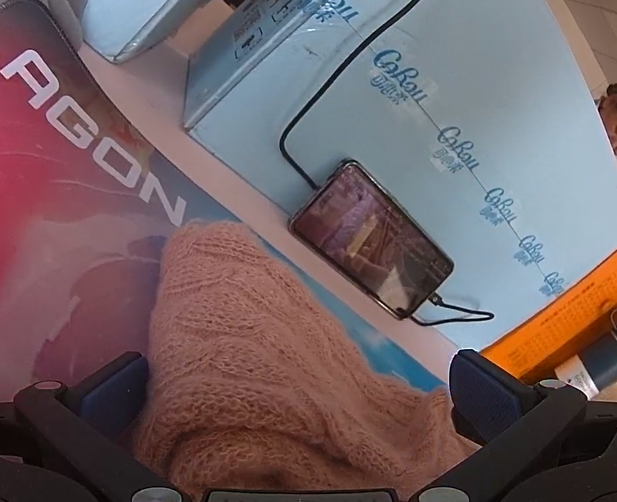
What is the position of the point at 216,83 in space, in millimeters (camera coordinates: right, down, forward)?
(-67, -122, 338)

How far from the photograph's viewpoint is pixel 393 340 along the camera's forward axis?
1.363 feet

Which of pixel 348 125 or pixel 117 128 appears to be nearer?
pixel 117 128

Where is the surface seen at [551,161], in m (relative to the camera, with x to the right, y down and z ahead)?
(0.230, -0.083, 0.417)

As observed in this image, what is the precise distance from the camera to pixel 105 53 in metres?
0.305

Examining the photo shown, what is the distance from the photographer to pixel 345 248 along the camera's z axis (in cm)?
40.1

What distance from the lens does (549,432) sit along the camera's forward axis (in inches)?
3.05

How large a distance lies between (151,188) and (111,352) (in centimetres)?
11.7

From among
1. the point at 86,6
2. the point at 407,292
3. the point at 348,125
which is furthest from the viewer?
the point at 407,292

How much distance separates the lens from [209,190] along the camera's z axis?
0.318m

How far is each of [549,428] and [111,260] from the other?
17.4 cm

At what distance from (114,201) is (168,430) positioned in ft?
0.448

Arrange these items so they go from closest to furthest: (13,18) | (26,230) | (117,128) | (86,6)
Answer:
(26,230) < (13,18) < (117,128) < (86,6)

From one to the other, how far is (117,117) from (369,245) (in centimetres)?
23.0

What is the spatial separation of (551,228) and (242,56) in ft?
1.173

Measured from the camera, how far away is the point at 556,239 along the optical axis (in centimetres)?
48.8

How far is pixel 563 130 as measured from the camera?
39.7cm

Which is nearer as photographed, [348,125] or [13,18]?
[13,18]

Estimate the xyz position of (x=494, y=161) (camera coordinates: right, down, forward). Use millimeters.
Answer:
(164, -78, 403)

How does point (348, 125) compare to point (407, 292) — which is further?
point (407, 292)

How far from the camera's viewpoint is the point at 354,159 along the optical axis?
1.222ft

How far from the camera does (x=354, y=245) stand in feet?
1.323

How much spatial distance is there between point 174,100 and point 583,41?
4.557 meters
